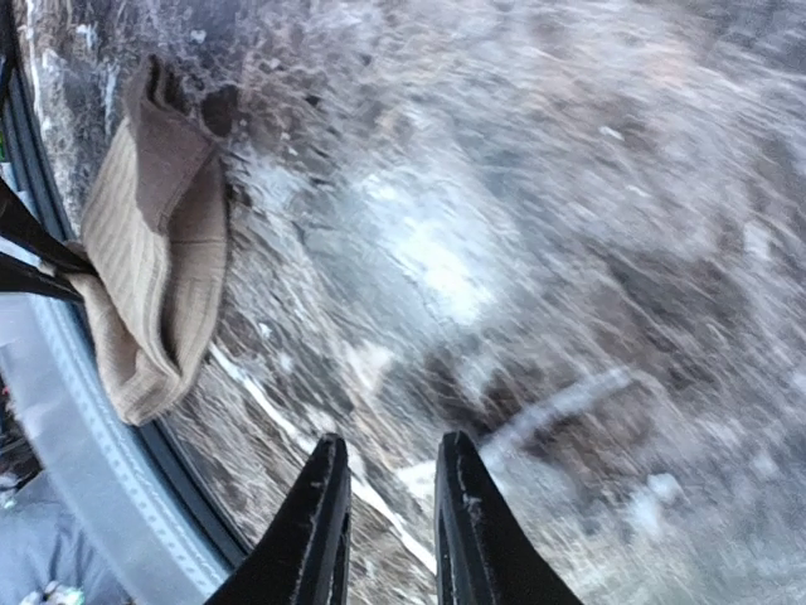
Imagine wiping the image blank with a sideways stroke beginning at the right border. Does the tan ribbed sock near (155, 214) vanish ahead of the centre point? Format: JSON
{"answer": "no"}

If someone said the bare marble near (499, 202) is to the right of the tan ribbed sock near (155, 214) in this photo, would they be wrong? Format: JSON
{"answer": "no"}

